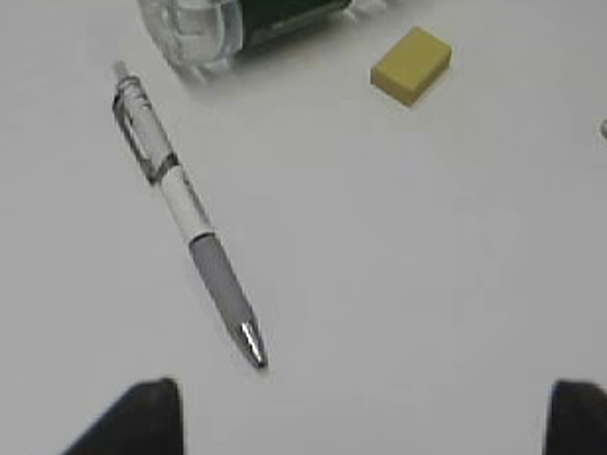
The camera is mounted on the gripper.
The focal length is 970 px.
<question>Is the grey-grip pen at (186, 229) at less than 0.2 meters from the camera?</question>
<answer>nope</answer>
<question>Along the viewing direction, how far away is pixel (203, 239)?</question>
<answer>0.368 meters</answer>
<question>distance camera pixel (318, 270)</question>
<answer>0.372 meters</answer>
